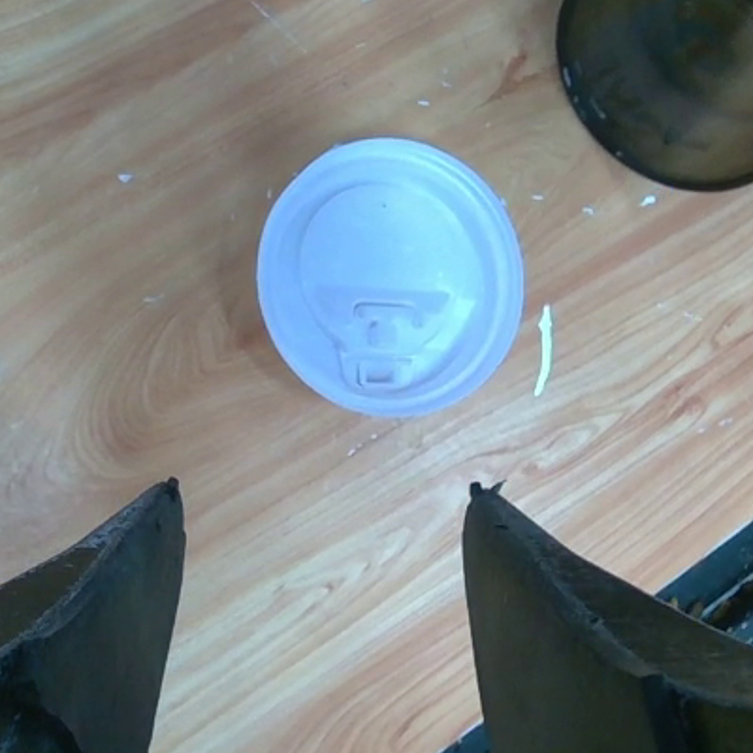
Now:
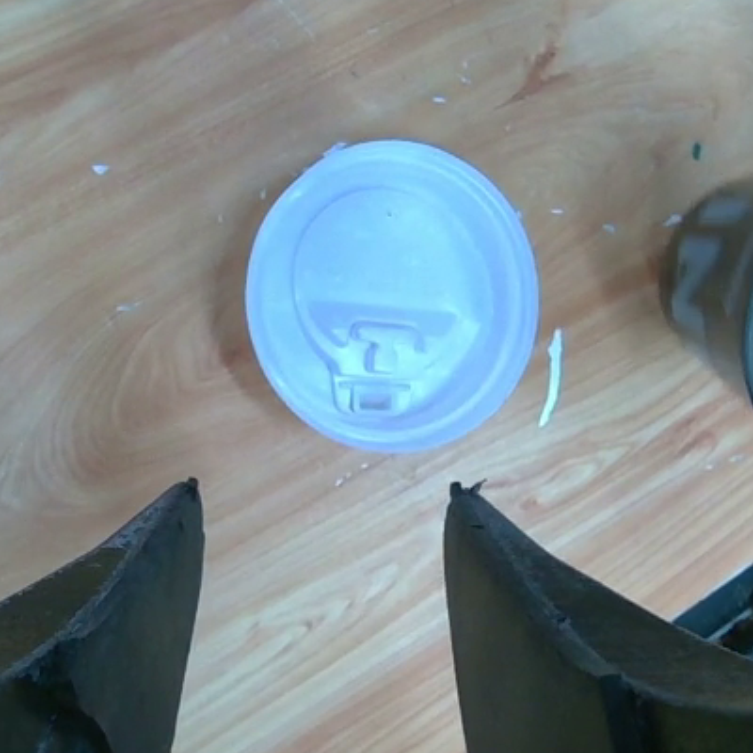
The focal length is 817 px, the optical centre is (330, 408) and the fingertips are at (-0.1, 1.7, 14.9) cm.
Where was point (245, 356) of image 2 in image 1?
[260, 338]
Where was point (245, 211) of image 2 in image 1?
[254, 209]
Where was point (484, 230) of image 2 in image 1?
[471, 216]
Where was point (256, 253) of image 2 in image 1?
[265, 245]
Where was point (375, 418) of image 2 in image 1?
[381, 391]
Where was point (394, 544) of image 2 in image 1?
[405, 510]
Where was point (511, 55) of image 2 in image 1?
[487, 60]
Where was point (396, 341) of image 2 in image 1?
[395, 319]
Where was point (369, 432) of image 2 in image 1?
[378, 401]
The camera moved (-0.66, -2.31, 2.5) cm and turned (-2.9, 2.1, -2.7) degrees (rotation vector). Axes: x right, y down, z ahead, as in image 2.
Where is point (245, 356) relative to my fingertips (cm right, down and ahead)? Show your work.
In image 1: (260, 338)
Lens distortion: small
With the camera's turn undone = (260, 338) rotated by (2.9, -2.1, 2.7) degrees = (234, 292)
Disparity in y = 292 - 356 = -64 px
Pixels from centre = 292 - 408 = -116 px
Depth = (focal length · move down - pixels from centre · move ahead) / disparity = (817 · (-2.31) - (-116) · 2.5) / (-64) = (-1887.27 - (-290)) / (-64) = -1597.27 / (-64) = 25.0 cm
Right of the camera = (x - centre x) · depth / focal length = (245 - 330) · 25.0 / 817 = -2.6 cm
Down from the camera = (y - centre y) · depth / focal length = (356 - 408) · 25.0 / 817 = -1.6 cm
Offset = (right, down, depth) - fingertips = (-2.6, -1.6, 25.0) - (-0.1, 1.7, 14.9) = (-2.5, -3.3, 10.1) cm
If I closed now, would that point be between the fingertips? no
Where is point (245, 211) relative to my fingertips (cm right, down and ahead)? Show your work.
In image 1: (254, 209)
Lens distortion: small
With the camera's turn undone = (254, 209) rotated by (2.9, -2.1, 2.7) degrees = (233, 160)
Disparity in y = 160 - 211 = -51 px
Pixels from centre = 160 - 408 = -248 px
Depth = (focal length · move down - pixels from centre · move ahead) / disparity = (817 · (-2.31) - (-248) · 2.5) / (-51) = (-1887.27 - (-620)) / (-51) = -1267.27 / (-51) = 24.8 cm
Right of the camera = (x - centre x) · depth / focal length = (245 - 330) · 24.8 / 817 = -2.6 cm
Down from the camera = (y - centre y) · depth / focal length = (211 - 408) · 24.8 / 817 = -6.0 cm
Offset = (right, down, depth) - fingertips = (-2.6, -6.0, 24.8) - (-0.1, 1.7, 14.9) = (-2.5, -7.7, 9.9) cm
If I closed now, would that point be between the fingertips? no
